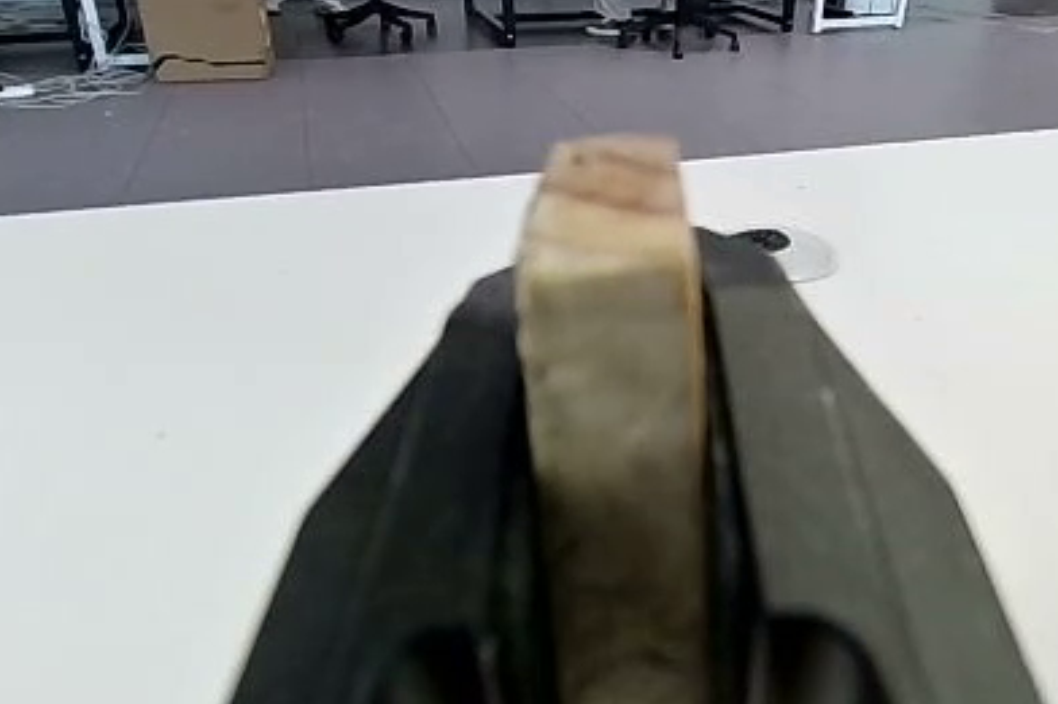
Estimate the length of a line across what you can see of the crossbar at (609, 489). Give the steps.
Physical size ≈ 1.2 cm
Edge pixels: (542, 494), (704, 484)
Size in the image = √((704 - 542)² + (494 - 484)²) = 162 px
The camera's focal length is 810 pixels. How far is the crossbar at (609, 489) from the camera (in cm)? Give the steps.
Depth = focal length × physical size / size in the image = 810 × 1.2 / 162 = 6.0 cm
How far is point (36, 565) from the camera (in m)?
0.209
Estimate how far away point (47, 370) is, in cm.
28.1
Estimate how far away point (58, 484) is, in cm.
23.4
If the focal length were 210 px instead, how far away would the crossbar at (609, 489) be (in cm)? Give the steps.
Depth = focal length × physical size / size in the image = 210 × 1.2 / 162 = 1.6 cm
